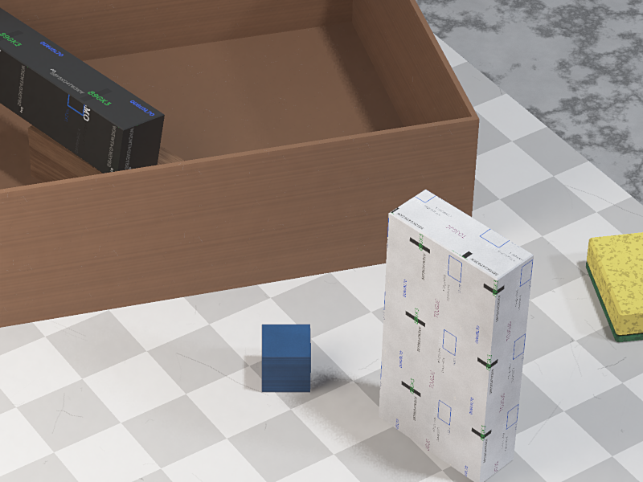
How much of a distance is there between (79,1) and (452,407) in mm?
524

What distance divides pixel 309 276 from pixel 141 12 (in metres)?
0.305

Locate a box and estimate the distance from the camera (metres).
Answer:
(453, 335), 1.579 metres

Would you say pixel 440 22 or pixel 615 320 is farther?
pixel 440 22

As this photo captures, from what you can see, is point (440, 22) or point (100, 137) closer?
point (100, 137)

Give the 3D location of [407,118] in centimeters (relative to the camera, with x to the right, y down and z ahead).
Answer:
(6.6, -9.5, 191.7)

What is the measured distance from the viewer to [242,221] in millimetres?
1744

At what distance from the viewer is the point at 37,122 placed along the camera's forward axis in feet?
5.988

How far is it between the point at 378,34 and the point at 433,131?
240 millimetres

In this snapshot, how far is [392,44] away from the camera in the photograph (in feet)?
6.310

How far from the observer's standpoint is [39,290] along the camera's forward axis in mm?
1733

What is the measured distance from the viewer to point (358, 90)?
1.964 meters

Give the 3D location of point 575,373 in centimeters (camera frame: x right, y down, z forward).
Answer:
(17.6, 9.2, 172.1)

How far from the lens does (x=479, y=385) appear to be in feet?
5.195

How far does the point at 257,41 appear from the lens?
201.2 cm

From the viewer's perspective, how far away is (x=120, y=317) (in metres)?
1.756

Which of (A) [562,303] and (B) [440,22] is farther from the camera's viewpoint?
(B) [440,22]

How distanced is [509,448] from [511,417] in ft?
0.096
